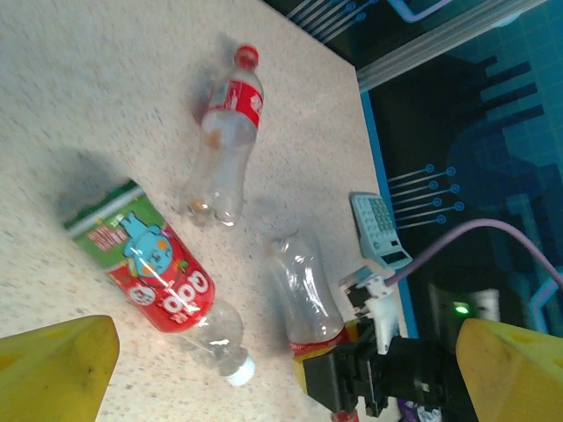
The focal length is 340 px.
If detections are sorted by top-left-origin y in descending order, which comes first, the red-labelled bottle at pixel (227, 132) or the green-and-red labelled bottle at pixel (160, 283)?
the green-and-red labelled bottle
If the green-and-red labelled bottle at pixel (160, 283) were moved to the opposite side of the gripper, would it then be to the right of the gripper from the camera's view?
yes
